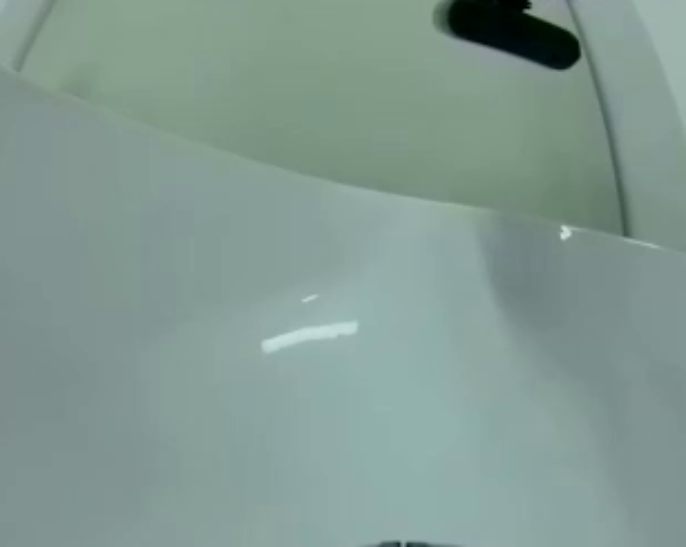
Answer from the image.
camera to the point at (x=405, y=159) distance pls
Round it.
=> 57cm
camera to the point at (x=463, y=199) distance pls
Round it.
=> 56cm
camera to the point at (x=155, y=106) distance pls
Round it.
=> 67cm
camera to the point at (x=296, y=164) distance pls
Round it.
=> 59cm
